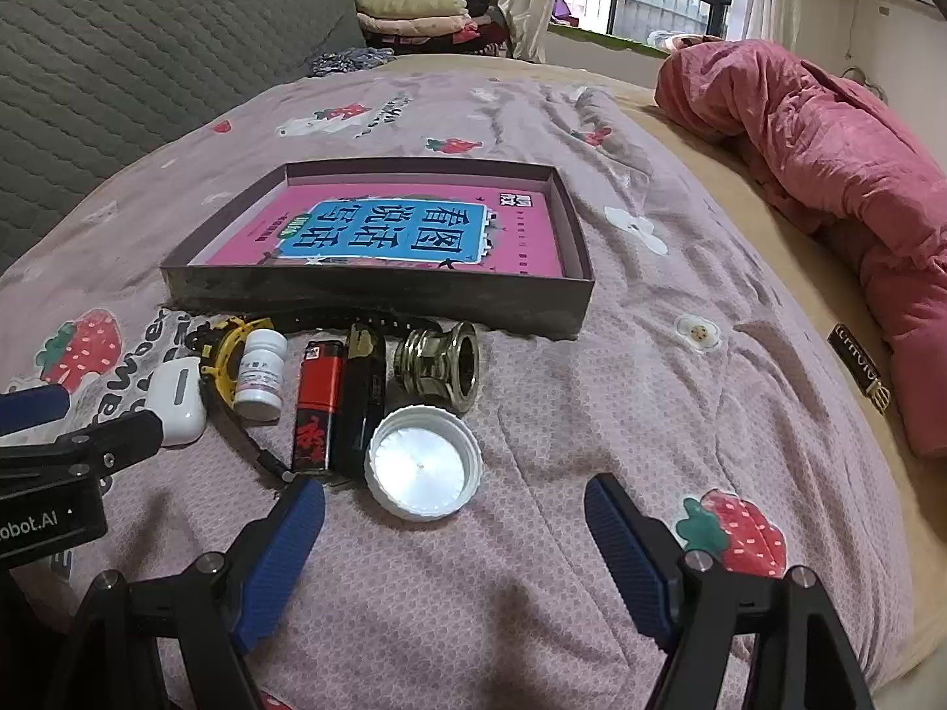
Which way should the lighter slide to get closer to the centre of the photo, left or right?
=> Right
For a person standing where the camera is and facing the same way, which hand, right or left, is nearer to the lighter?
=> Left
